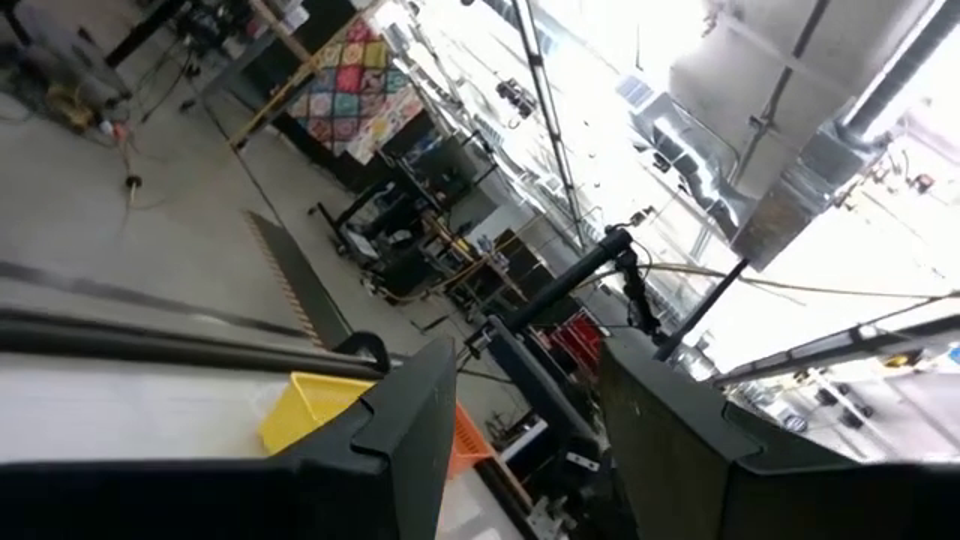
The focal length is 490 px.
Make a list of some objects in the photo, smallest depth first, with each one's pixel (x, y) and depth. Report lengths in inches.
- yellow plastic bin: [309, 401], 17.0 in
- metal air duct: [707, 164], 146.8 in
- colorful patchwork quilt: [359, 99], 186.6 in

